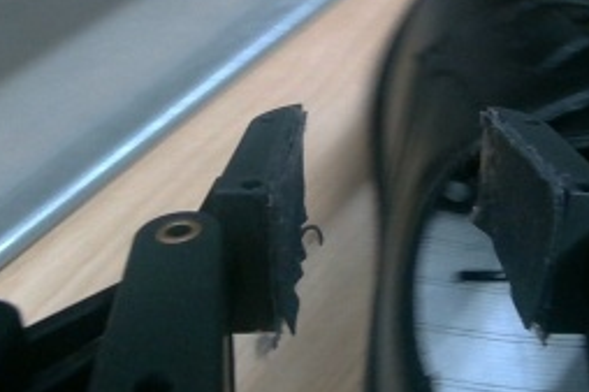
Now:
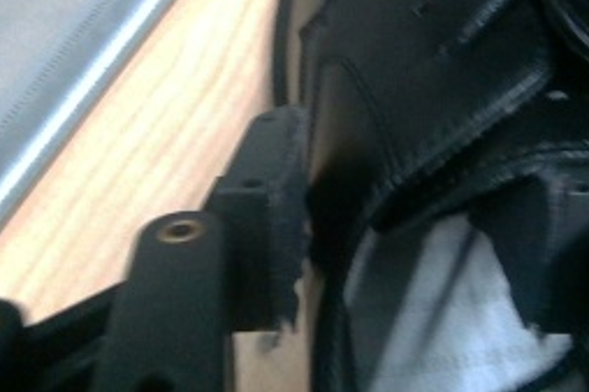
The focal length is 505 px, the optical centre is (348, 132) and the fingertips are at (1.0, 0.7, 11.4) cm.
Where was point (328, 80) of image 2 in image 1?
[438, 87]
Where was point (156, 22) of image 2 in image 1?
[266, 56]
